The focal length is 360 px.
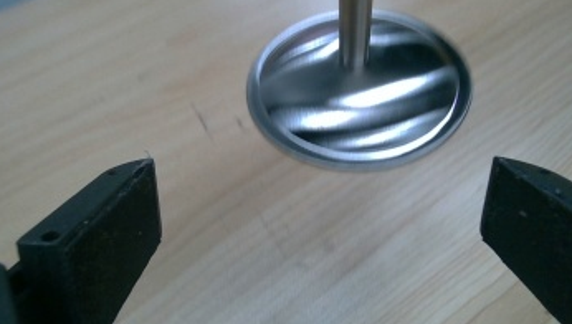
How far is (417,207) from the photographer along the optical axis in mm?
191

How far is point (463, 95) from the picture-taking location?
0.735 feet

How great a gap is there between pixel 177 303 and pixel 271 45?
0.189 m

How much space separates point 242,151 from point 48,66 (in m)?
0.206

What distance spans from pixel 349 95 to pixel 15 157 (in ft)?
0.773

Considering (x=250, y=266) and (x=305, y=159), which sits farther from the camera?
(x=305, y=159)

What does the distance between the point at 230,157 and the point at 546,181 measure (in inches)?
6.83

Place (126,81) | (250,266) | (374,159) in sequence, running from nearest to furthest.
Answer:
(250,266)
(374,159)
(126,81)

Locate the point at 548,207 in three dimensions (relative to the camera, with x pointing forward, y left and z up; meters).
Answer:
(0.073, -0.053, -0.009)

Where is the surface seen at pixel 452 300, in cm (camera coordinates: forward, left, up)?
(16.4, -7.5, -6.3)

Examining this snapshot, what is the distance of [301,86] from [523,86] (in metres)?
0.140

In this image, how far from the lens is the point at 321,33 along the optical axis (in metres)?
0.269

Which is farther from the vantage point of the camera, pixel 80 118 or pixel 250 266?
pixel 80 118

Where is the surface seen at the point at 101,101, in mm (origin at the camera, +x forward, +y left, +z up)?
(269, 140, 46)

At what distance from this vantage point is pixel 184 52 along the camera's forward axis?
0.950ft

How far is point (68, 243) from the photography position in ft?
0.197

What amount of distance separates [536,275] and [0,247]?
0.262 m

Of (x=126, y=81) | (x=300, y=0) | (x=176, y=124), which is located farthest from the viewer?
(x=300, y=0)

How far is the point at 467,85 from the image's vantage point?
0.749 feet

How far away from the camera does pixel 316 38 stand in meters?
0.266

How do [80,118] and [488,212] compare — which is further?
[80,118]

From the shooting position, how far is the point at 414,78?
0.762 ft

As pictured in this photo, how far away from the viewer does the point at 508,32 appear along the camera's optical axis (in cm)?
25.3
